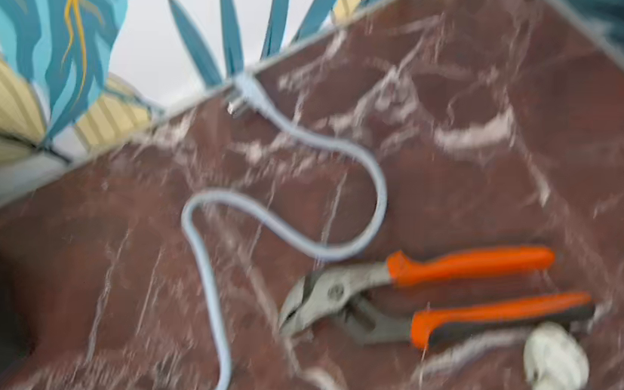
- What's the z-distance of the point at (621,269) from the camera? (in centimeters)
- approximately 31.6 centimeters
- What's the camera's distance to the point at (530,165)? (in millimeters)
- approximately 372 millimeters
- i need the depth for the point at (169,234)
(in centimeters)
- approximately 46.2 centimeters
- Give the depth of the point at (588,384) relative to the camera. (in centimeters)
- approximately 29.5 centimeters
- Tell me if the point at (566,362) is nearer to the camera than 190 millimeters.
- no
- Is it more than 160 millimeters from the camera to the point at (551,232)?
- yes
